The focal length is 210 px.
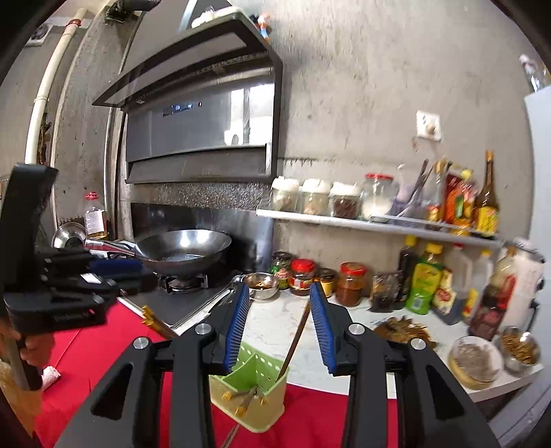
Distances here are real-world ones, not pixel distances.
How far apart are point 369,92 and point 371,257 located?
22.17 inches

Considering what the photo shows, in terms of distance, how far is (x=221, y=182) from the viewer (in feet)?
2.63

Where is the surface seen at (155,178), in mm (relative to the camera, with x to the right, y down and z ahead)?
(-597, -278, 888)

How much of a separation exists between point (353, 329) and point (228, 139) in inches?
29.65

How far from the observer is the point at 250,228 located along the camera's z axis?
2.623 feet

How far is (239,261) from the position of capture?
84.9 cm

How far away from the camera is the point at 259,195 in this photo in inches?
29.81

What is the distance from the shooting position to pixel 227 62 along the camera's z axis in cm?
53.3

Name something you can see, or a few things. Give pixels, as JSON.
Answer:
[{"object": "chopsticks", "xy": [295, 339]}]

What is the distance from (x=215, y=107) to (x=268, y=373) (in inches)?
32.50

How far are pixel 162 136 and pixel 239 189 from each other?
0.48 m

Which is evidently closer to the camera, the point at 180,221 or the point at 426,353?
the point at 426,353

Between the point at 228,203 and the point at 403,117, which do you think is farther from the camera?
the point at 228,203

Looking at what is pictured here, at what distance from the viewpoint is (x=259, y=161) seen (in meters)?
0.69

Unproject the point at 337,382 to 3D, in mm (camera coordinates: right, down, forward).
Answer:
(125, 307, 355)

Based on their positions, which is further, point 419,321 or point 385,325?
point 419,321

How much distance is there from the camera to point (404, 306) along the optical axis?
61.0 centimetres

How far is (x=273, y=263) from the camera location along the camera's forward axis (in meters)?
0.74
